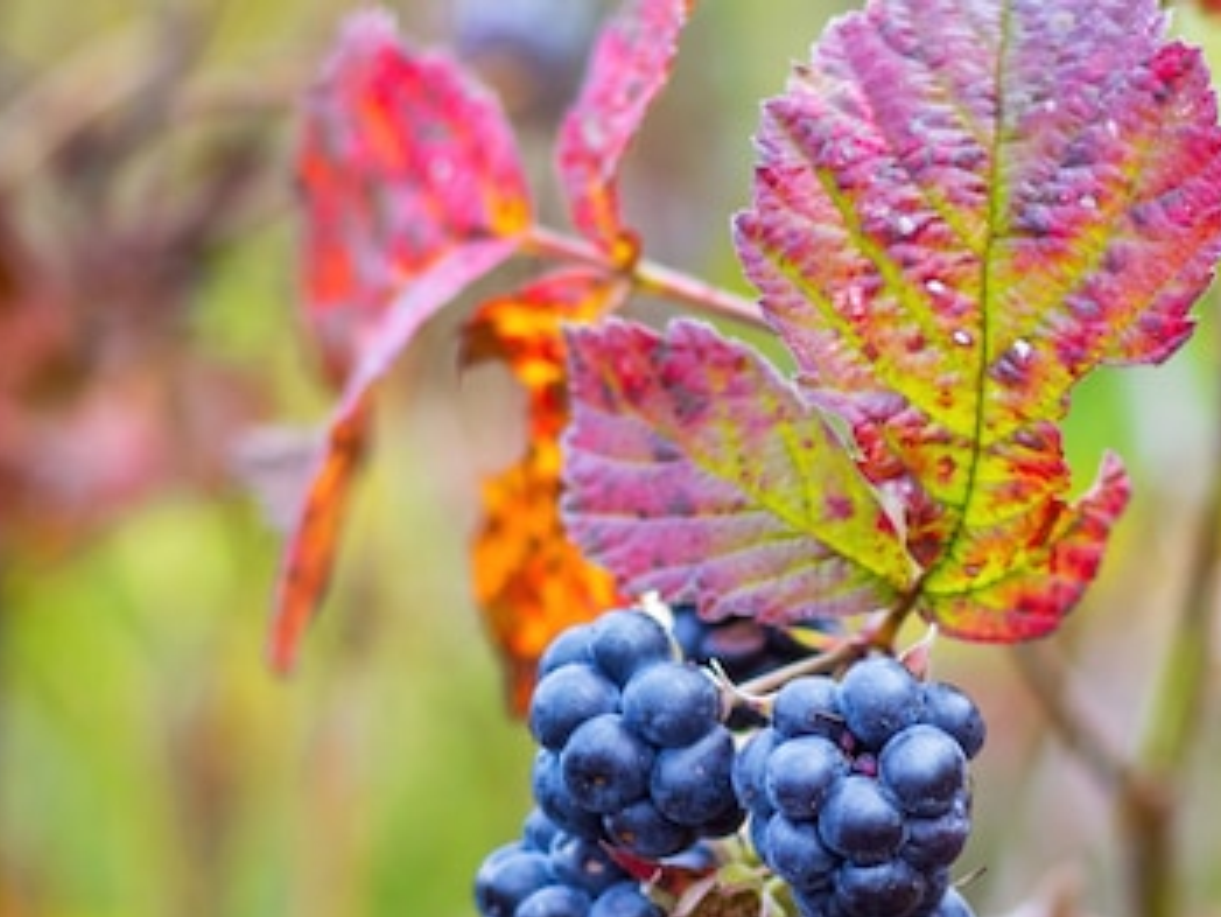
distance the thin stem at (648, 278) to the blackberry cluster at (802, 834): 6.0cm.
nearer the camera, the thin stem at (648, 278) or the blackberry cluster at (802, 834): The blackberry cluster.
